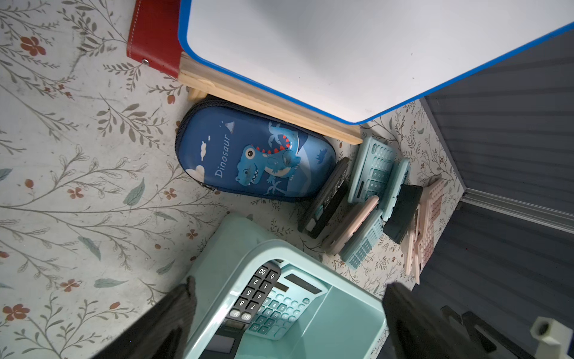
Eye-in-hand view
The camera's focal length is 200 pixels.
**Question:** Between the red notebook at pixel [152, 34] and the image centre, which has the larger pixel x-coordinate, the object or the centre?
**Answer:** The centre

**Question:** Judged from the camera's view, is the sentence 'the red notebook at pixel [152, 34] is not on the gripper's right' false or true?
**Answer:** True

